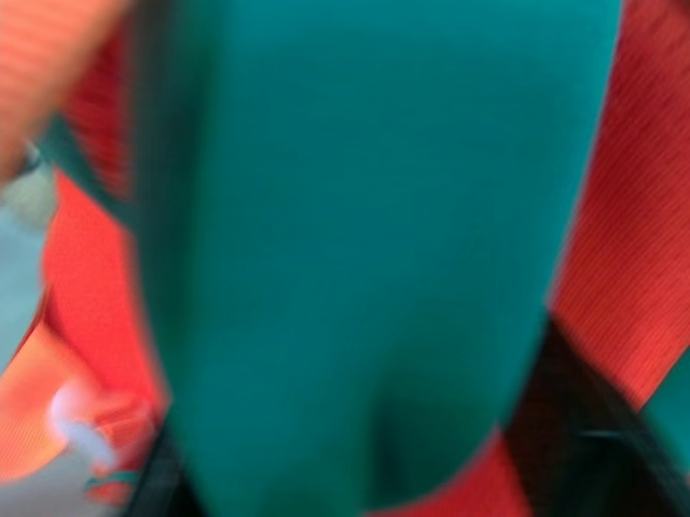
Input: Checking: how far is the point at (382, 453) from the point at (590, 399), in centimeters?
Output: I get 3.3 cm.
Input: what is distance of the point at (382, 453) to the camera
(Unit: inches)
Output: Roughly 2.5 in.
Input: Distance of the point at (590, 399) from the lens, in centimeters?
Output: Close to 6.4 cm.
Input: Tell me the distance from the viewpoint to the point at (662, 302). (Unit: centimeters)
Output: Somewhere near 8.3 cm.
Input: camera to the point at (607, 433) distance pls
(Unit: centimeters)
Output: Somewhere near 6.1 cm.
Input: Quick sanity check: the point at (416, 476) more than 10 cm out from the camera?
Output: No
